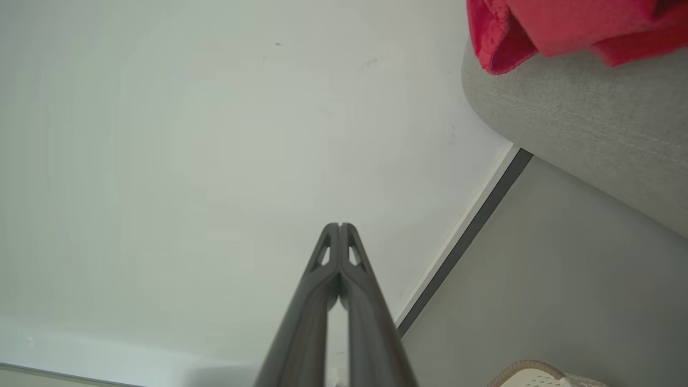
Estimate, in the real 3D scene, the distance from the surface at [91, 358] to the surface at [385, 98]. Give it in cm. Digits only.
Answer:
128.4
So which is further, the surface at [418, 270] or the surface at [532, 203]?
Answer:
surface at [418, 270]
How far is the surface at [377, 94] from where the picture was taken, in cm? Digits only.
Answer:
50.5
